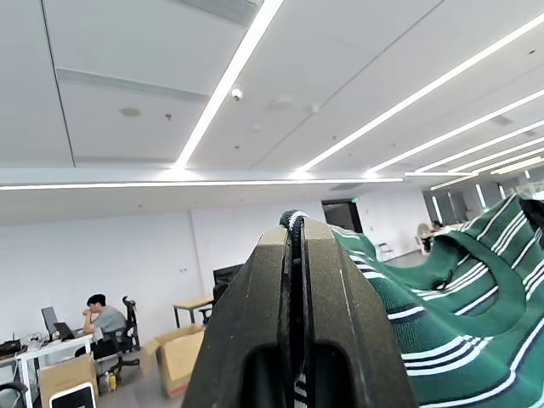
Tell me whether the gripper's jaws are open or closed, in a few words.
Closed, or nearly so
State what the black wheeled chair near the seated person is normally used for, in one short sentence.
It is normally used for sitting on at a desk.
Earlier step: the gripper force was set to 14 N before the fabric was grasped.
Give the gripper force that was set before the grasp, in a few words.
14 N
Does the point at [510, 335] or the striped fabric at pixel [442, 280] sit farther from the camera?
The striped fabric at pixel [442, 280] is deeper.
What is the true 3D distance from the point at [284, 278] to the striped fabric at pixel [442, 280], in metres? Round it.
Roughly 0.15 m in a straight line.
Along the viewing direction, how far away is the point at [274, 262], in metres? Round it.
Estimated at 0.07 m.
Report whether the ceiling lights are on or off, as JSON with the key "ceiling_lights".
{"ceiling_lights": "on"}
